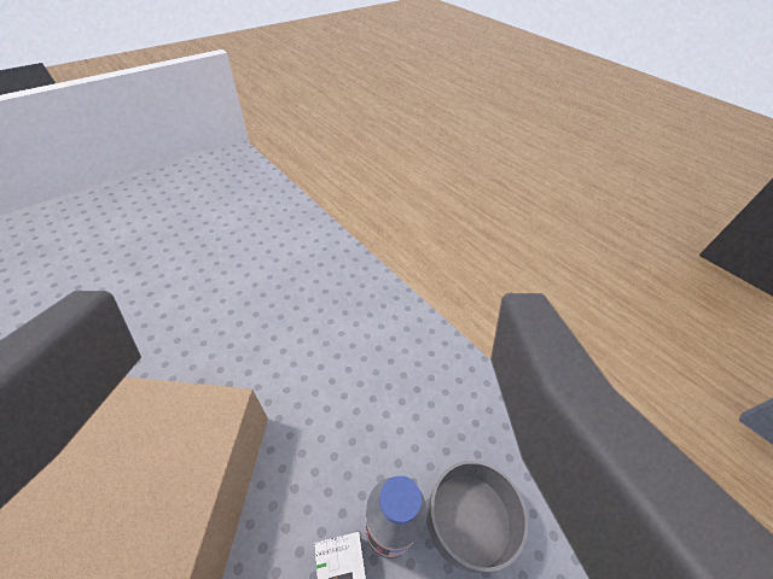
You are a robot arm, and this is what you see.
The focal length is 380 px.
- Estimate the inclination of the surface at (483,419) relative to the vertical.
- 90°
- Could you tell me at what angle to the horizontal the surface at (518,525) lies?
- 88°
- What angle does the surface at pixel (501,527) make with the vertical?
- 90°
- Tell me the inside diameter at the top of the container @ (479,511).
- 87 millimeters
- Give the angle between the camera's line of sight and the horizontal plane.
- 50°
